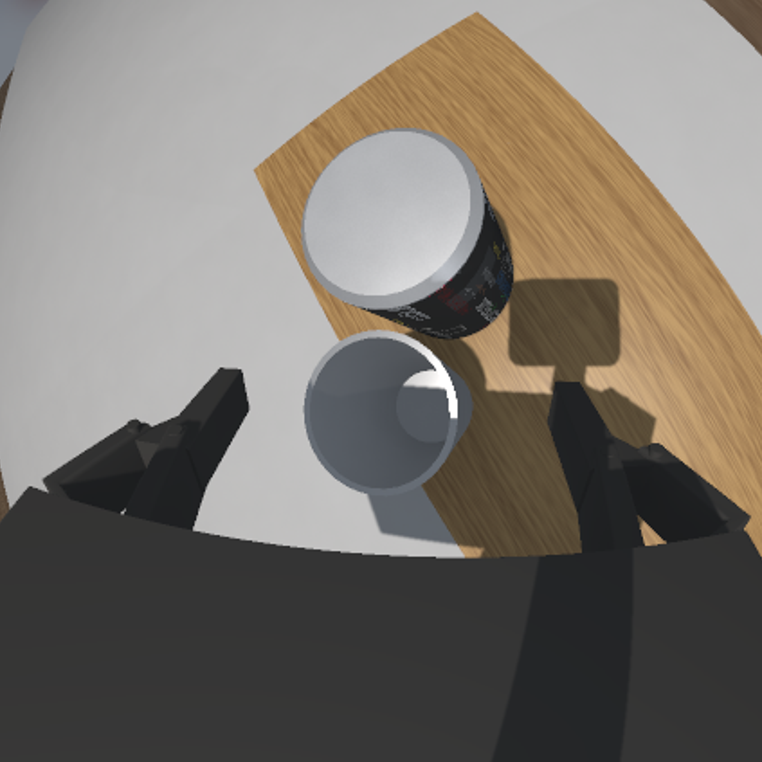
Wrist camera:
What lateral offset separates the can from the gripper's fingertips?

right by 4 mm

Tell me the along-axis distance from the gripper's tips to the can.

31 mm

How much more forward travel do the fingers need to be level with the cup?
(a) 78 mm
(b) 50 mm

(a)

